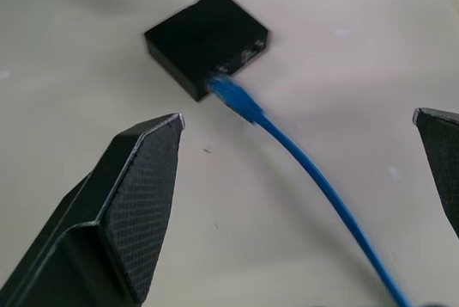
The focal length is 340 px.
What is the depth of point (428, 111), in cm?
10.1
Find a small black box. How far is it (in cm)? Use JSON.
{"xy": [212, 38], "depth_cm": 19.8}
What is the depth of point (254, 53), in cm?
20.7
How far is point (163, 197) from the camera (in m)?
0.082
